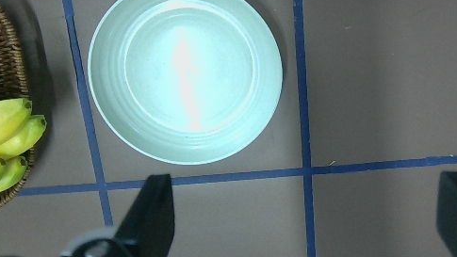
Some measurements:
Figure out whether the plate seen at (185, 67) lies left or right of the hand.
[A] left
[B] right
=> [A] left
How far into the scene is the plate, counting from the camera?
[A] 22.6 cm
[B] 96.4 cm
[C] 11.0 cm
[D] 46.7 cm
=> [D] 46.7 cm
